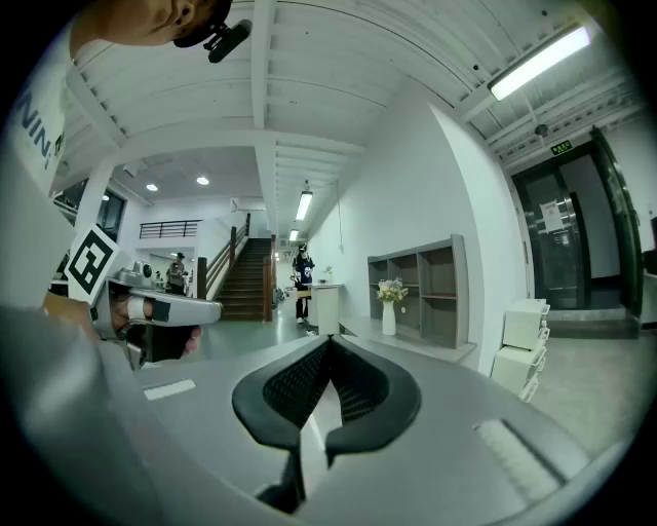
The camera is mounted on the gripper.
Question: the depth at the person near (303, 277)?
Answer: About 8.8 feet.

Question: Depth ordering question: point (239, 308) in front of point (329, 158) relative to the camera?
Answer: No

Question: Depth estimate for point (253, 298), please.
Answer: 10.9 feet or so.

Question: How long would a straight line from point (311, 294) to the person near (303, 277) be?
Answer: Approximately 1.1 feet.

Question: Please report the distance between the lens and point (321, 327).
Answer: Roughly 6.3 feet.

